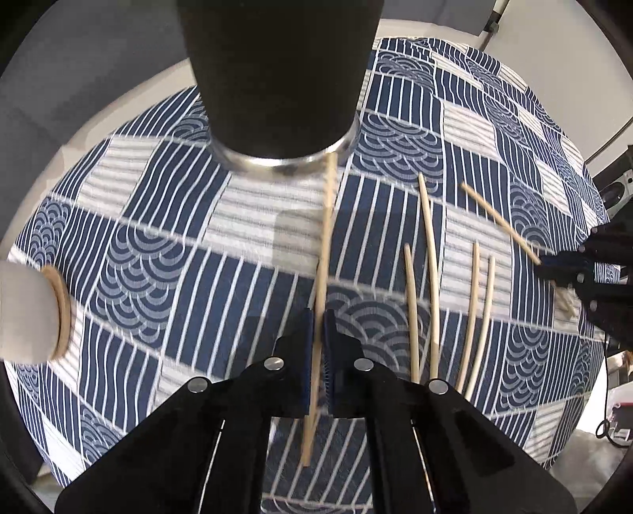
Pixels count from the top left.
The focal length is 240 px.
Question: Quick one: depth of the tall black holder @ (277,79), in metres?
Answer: Maybe 0.09 metres.

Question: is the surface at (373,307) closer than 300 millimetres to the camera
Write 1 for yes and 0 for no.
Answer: 1

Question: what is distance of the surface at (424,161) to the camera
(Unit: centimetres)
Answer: 17 centimetres from the camera.

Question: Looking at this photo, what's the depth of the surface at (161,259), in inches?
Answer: Roughly 5 inches.

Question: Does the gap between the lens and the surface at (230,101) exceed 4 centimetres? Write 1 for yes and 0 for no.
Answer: 1

